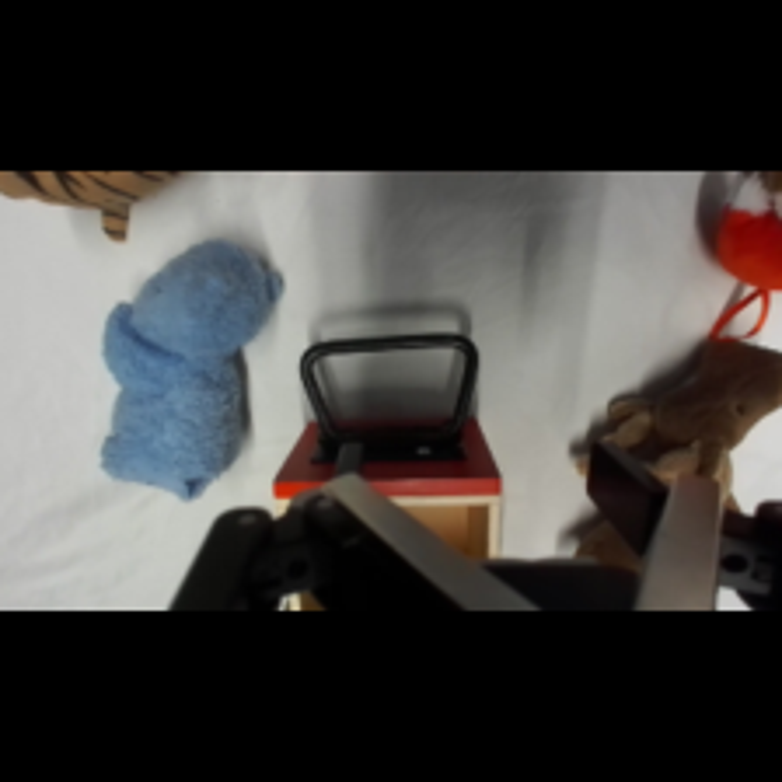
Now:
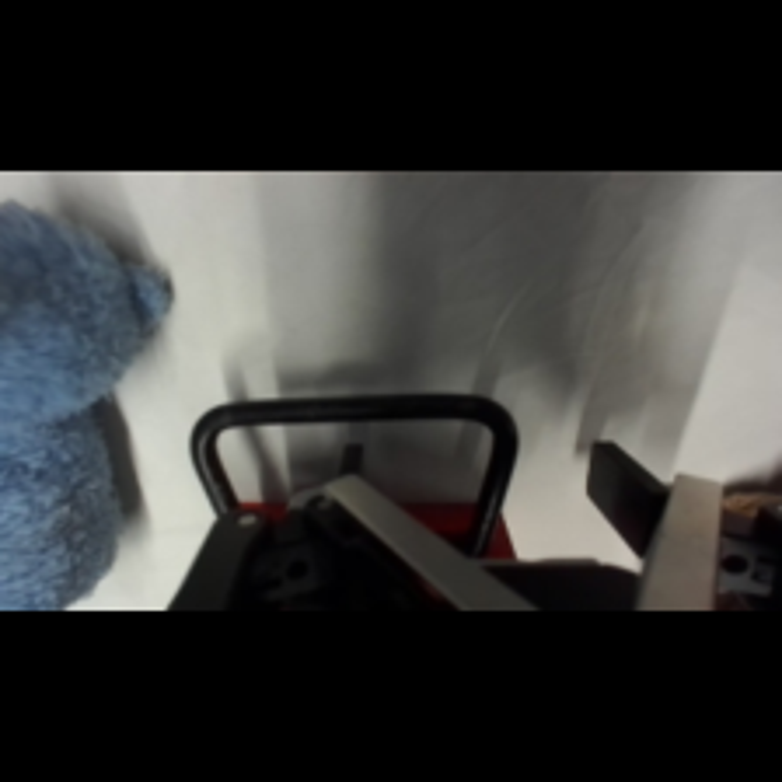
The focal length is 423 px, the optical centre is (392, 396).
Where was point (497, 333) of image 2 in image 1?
[467, 303]
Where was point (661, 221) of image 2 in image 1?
[550, 238]
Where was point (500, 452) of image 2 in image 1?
[469, 364]
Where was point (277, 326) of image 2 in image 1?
[341, 304]
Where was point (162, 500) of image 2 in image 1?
[263, 420]
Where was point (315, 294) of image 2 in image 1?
[363, 285]
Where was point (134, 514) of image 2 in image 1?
[247, 430]
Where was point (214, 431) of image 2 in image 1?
[314, 356]
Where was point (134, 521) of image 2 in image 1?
[246, 435]
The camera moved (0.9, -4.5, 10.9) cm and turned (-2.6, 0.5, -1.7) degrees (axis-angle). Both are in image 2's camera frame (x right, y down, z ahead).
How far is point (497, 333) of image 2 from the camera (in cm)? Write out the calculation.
In image 1: (467, 303)
Lens distortion: small
With the camera's turn undone = (467, 303) rotated by (2.6, -0.5, 1.7) degrees = (467, 285)
Shift in y = 285 − 333 = -48 px
Pixels from centre = 285 − 396 = -111 px
Depth = (focal length × move down − pixels from centre × move ahead) / shift = (423 × (-4.5) − (-111) × 10.9) / (-48) = (-1903.5 − (-1209.9)) / (-48) = -693.6 / (-48) = 14.5 cm
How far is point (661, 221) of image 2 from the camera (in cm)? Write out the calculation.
In image 1: (550, 238)
Lens distortion: small
With the camera's turn undone = (550, 238) rotated by (2.6, -0.5, 1.7) degrees = (554, 221)
Shift in x = 554 − 661 = -107 px
Pixels from centre = 554 − 392 = 162 px
Depth = (focal length × move right − pixels from centre × move ahead) / shift = (423 × 0.9 − 162 × 10.9) / (-107) = (380.7 − 1765.8) / (-107) = -1385.1 / (-107) = 12.9 cm
